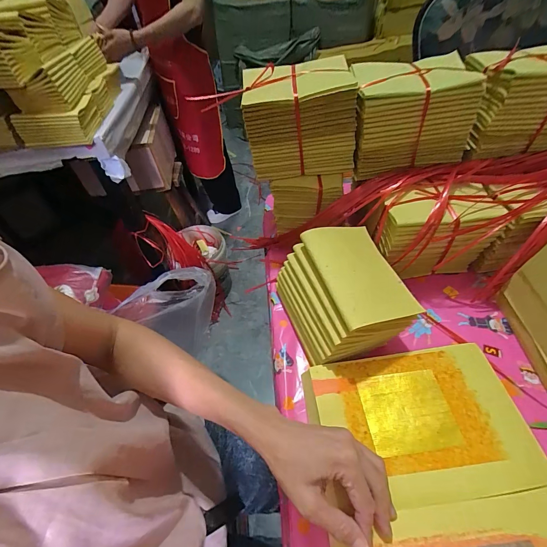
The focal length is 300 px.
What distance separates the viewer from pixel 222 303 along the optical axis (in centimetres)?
141.6

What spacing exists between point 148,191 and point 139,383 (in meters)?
1.051

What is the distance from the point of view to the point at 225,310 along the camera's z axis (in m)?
1.412

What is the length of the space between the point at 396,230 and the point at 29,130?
885 millimetres

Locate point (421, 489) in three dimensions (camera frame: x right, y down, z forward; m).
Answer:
(0.152, 0.222, 0.312)

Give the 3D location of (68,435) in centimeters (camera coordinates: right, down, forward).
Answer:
(-13.4, 10.6, 19.8)

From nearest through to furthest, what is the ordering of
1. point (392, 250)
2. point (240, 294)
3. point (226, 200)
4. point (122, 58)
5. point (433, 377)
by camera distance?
point (433, 377) < point (392, 250) < point (122, 58) < point (240, 294) < point (226, 200)

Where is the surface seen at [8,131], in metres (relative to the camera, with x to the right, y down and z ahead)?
(-0.657, -0.352, 0.754)

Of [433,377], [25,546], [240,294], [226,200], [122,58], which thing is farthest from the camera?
[226,200]

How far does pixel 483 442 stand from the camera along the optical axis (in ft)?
1.108

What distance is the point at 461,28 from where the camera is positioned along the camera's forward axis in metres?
0.893

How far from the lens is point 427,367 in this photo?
393 millimetres

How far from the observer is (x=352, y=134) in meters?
0.454

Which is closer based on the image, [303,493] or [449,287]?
[303,493]

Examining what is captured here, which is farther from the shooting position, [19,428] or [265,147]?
[265,147]

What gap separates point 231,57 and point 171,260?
1.911 m

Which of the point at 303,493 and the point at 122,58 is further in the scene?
the point at 122,58

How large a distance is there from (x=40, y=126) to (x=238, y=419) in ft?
2.787

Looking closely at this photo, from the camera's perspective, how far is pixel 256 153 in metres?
0.480

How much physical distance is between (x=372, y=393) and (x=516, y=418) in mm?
160

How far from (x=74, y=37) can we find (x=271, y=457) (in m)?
1.144

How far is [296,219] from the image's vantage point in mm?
551

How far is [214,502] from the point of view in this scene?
0.405 meters
